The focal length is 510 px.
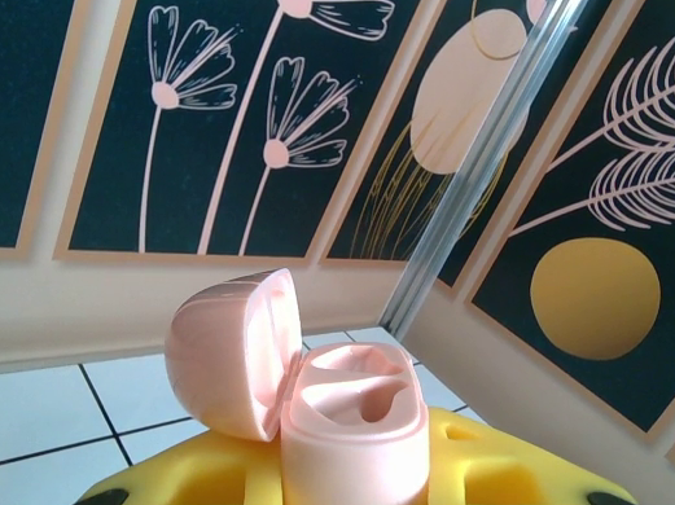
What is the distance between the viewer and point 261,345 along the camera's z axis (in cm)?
7.5

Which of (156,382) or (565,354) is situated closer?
(156,382)

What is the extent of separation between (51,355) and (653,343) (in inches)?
28.64

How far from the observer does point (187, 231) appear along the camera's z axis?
560mm

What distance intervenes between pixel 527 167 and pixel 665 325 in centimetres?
29.8

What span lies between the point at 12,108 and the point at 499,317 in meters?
0.699

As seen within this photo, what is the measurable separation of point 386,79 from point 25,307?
465 millimetres

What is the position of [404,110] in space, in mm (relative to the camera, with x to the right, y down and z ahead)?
(90, -189, 678)

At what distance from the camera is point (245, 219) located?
0.604m

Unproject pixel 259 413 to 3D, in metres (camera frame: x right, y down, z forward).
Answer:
(-0.011, 0.022, 0.071)

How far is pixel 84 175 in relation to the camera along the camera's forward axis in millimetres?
457

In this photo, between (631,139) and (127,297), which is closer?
(127,297)

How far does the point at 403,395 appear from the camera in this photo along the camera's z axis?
72 millimetres

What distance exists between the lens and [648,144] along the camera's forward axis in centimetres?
68.1

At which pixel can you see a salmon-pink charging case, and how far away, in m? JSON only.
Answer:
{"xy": [355, 452], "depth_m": 0.062}

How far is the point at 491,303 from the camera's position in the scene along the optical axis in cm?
83.0

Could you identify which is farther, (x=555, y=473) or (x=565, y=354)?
(x=565, y=354)

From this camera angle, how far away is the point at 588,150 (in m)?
0.734
